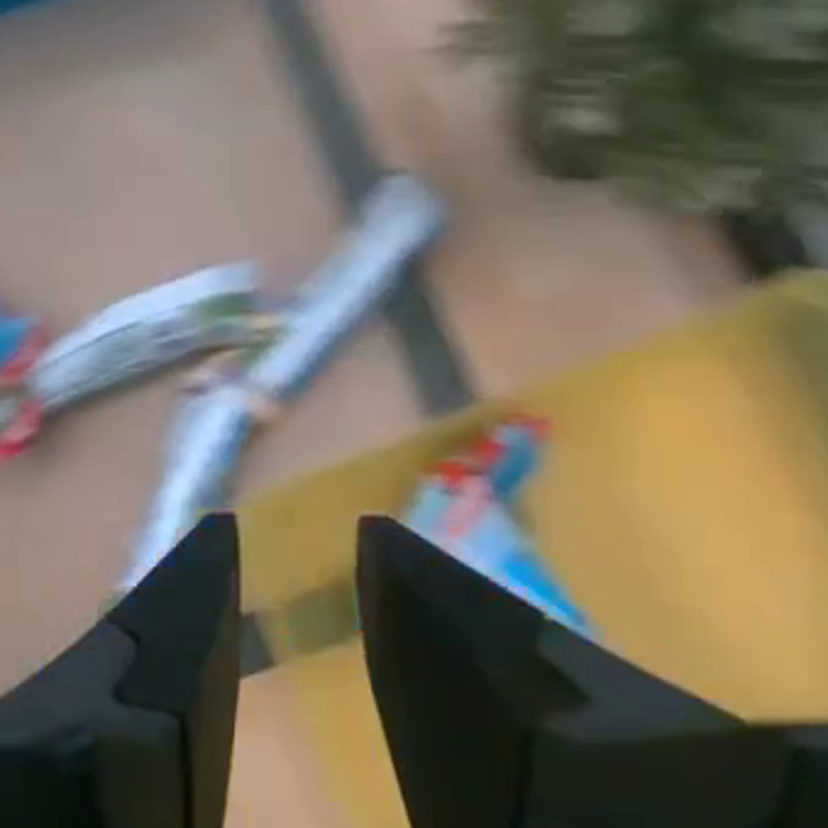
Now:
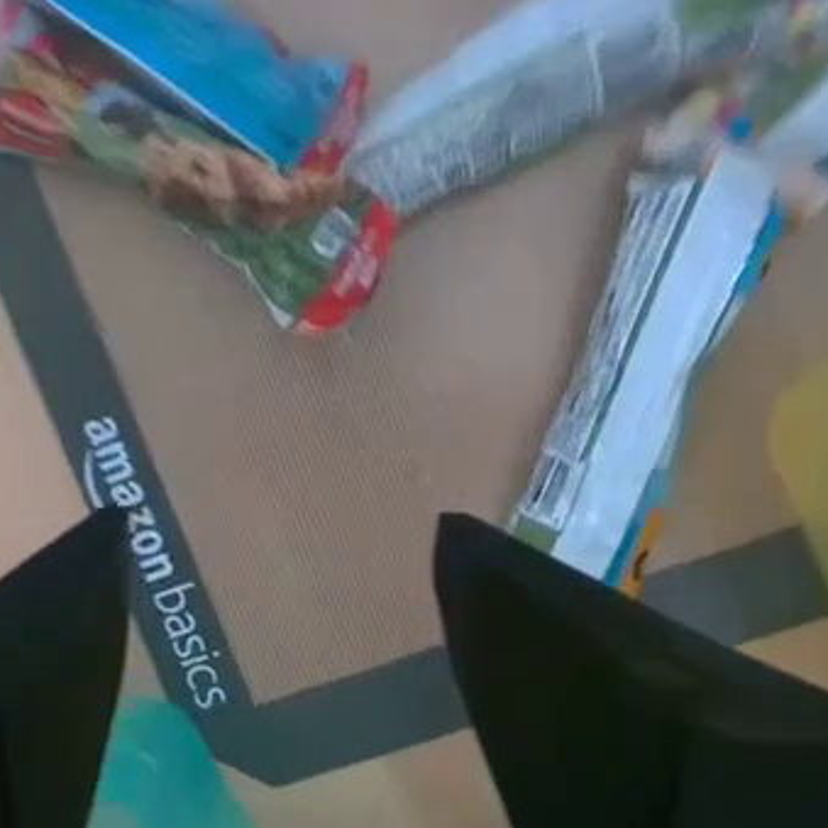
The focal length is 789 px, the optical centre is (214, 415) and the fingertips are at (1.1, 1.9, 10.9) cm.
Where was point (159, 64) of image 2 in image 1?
out of view
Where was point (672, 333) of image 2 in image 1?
[186, 478]
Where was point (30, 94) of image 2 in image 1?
out of view
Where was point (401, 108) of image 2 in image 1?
[58, 349]
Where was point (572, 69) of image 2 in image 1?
[136, 338]
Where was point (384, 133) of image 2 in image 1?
[48, 360]
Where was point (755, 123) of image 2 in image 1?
[239, 371]
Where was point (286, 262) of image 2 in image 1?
out of view
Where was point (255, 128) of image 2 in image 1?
out of view
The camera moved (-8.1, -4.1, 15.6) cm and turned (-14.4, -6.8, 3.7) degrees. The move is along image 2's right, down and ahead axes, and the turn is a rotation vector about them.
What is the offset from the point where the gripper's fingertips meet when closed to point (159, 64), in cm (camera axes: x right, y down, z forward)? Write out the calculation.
In image 1: out of view, so can't triangulate
Depth by eye ~ 19.3 cm
Right of the camera = (x - centre x) * depth / focal length = (159 - 214) * 19.3 / 789 = -1.3 cm
Down from the camera = (y - centre y) * depth / focal length = (64 - 415) * 19.3 / 789 = -8.6 cm
Offset = (right, down, depth) - fingertips = (-1.3, -8.6, 19.3) - (1.1, 1.9, 10.9) = (-2.4, -10.5, 8.4) cm
If I closed now, would that point be between the fingertips? no
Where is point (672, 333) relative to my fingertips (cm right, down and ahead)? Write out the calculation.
In image 1: (186, 478)
Lens distortion: small
Corrected for the turn = (186, 478) rotated by (14.4, 6.8, -3.7) degrees = (278, 277)
Shift in x = 278 - 672 = -394 px
Pixels from centre = 278 - 214 = 64 px
Depth = (focal length * move right - pixels from centre * move ahead) / shift = (789 * (-8.1) - 64 * 15.6) / (-394) = (-6390.9 - 998.4) / (-394) = -7389.3 / (-394) = 18.8 cm
Right of the camera = (x - centre x) * depth / focal length = (672 - 214) * 18.8 / 789 = 10.9 cm
Down from the camera = (y - centre y) * depth / focal length = (333 - 415) * 18.8 / 789 = -2.0 cm
Offset = (right, down, depth) - fingertips = (10.9, -2.0, 18.8) - (1.1, 1.9, 10.9) = (9.8, -3.9, 7.9) cm
If I closed now, would that point be between the fingertips? no
